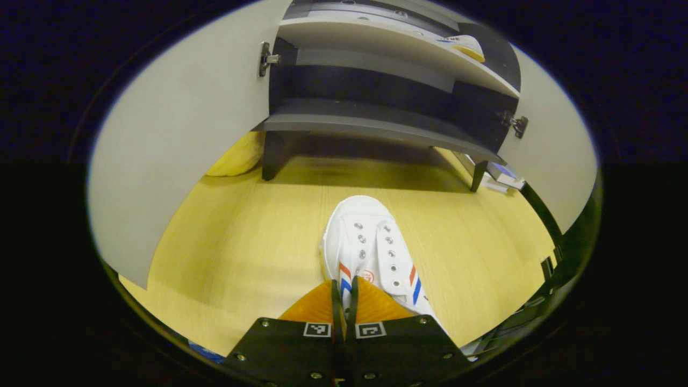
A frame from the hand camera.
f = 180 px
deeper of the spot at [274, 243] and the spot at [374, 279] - the spot at [274, 243]
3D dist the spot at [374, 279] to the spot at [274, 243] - 13.8 centimetres
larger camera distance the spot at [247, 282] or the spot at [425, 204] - the spot at [425, 204]
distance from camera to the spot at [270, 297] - 14.8 centimetres
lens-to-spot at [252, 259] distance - 18.1 centimetres
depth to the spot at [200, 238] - 18.2 centimetres
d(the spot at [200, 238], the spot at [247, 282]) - 11.3 centimetres
